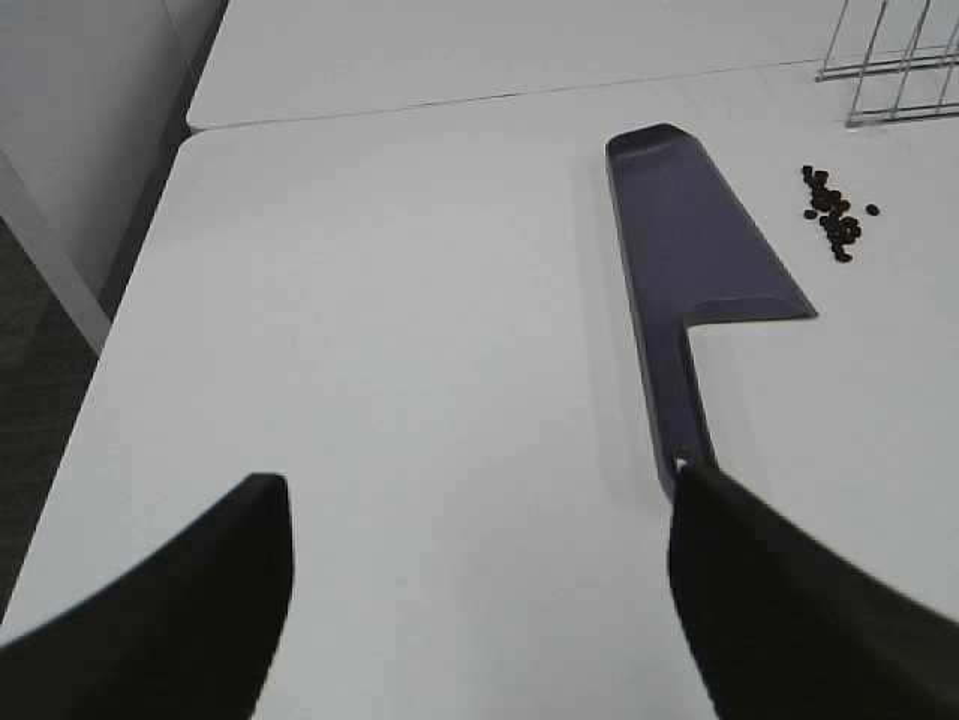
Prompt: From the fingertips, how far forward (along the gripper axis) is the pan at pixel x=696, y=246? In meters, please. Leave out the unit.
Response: 0.41

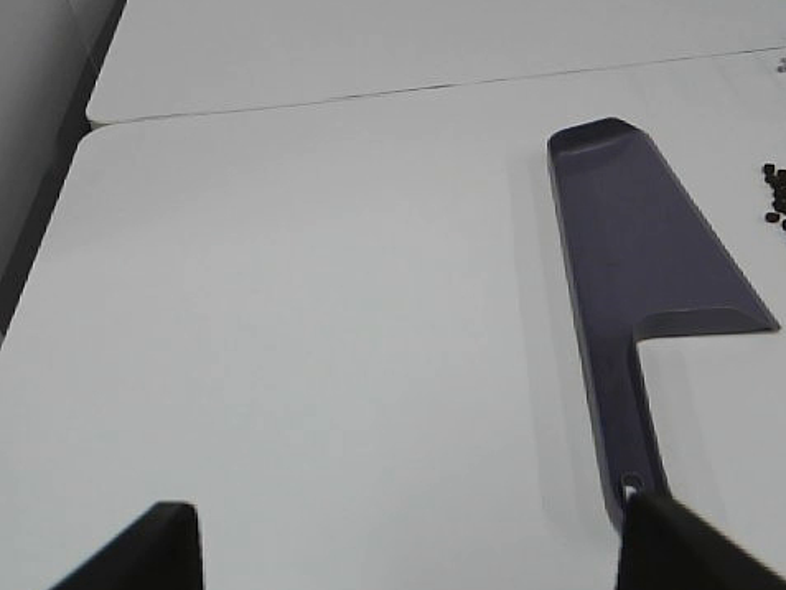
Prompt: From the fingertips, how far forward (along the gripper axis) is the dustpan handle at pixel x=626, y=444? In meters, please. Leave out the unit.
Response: 0.28

